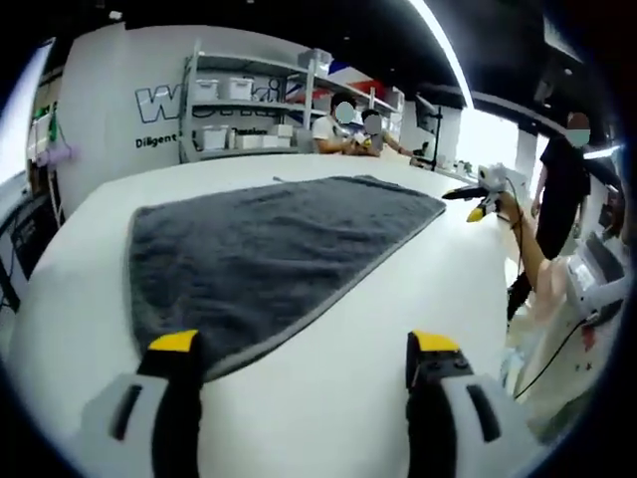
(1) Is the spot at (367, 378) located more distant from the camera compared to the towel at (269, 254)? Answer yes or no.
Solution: no
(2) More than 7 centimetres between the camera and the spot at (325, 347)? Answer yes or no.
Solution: yes
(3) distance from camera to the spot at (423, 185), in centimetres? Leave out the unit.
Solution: 77.0
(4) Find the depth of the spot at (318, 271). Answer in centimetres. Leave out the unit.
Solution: 20.4
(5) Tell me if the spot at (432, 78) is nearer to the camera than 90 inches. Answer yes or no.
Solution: no
